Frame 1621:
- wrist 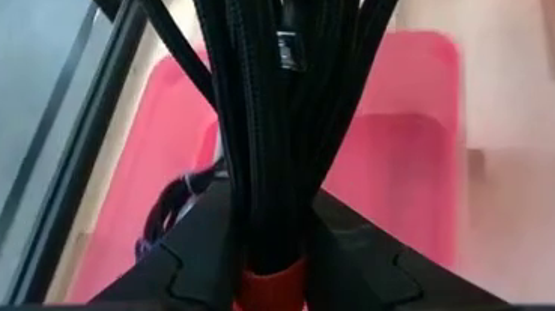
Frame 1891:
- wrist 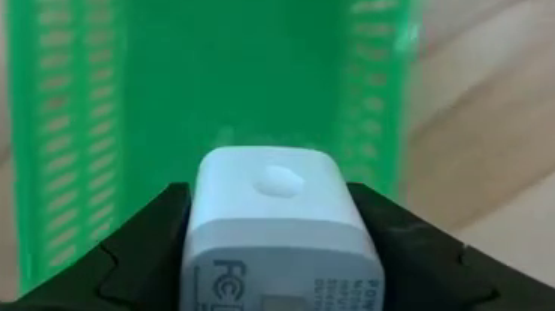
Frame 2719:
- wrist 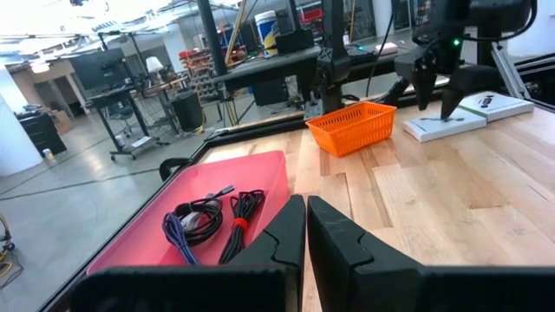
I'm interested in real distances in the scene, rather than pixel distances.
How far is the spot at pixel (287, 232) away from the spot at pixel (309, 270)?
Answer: Looks like 169 mm.
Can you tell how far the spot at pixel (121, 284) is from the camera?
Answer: 34 mm, roughly.
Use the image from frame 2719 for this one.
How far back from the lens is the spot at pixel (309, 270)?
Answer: Depth: 225 mm.
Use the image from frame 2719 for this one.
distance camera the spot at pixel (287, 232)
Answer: 73 mm from the camera.
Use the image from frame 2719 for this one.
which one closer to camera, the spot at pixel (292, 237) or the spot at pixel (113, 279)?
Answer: That would be the spot at pixel (113, 279).
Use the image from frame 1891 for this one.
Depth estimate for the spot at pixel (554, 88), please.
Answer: The depth is 181 mm.
